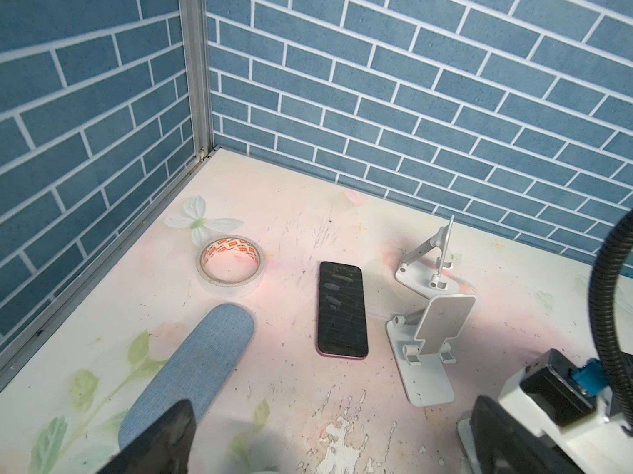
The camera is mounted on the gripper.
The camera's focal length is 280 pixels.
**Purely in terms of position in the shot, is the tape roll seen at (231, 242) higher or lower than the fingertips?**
higher

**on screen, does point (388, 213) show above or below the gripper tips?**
above

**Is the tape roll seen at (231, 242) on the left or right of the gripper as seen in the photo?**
left

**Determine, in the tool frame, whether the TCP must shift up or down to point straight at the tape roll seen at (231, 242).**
down

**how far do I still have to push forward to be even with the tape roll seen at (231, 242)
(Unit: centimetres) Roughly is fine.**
~33 cm

